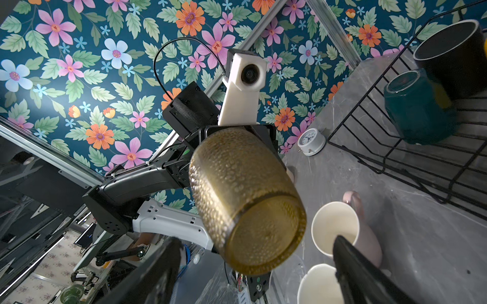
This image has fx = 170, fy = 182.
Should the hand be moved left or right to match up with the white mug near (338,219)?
Going by the photo, right.
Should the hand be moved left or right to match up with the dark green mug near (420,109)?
Going by the photo, right.
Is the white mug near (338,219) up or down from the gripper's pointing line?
It's down in the gripper's frame.
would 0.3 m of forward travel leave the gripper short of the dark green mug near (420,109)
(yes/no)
no
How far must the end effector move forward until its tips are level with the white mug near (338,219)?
Estimated 15.6 cm.
